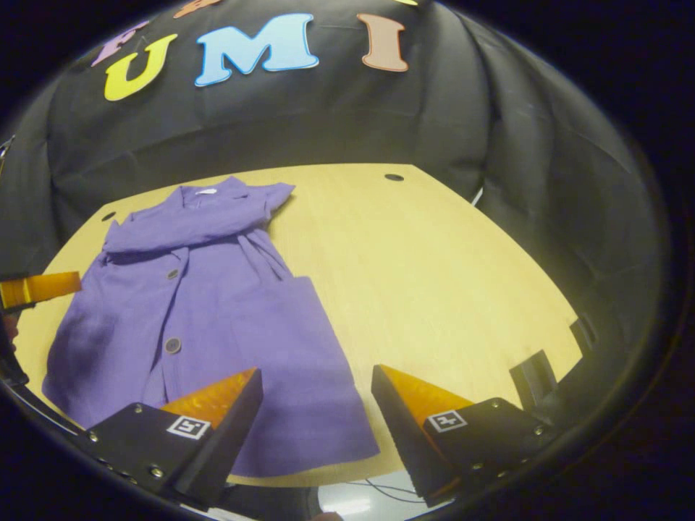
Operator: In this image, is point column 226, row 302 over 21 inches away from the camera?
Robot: No.
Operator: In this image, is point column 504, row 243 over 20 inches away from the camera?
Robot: No.
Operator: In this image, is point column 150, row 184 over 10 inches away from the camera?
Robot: Yes.
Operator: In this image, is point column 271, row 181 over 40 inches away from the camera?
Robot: No.
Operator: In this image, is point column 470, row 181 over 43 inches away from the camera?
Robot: No.
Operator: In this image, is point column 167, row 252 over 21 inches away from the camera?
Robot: No.
